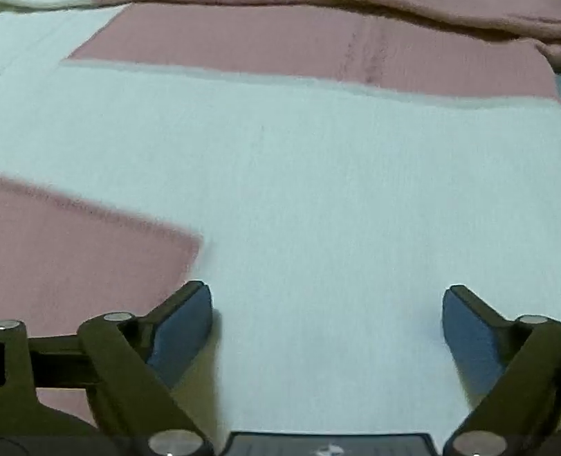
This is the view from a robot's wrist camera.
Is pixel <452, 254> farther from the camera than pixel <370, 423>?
yep
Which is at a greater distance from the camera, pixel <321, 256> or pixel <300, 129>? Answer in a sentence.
It's pixel <300, 129>.
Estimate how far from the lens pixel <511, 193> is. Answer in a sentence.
I'd say 7.2 inches.
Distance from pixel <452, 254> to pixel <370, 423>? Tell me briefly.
roughly 2.6 inches
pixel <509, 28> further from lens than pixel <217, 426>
yep
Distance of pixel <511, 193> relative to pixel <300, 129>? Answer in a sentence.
I'd say 3.7 inches.
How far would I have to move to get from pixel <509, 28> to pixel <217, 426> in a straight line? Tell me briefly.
roughly 10.3 inches
